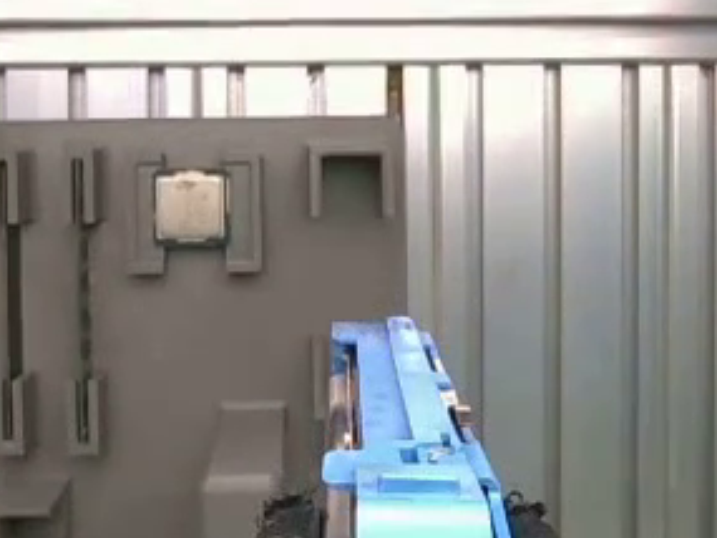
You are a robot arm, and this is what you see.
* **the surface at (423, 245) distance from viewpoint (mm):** 506
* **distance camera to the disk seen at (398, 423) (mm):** 165
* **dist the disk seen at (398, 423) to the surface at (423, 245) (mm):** 344
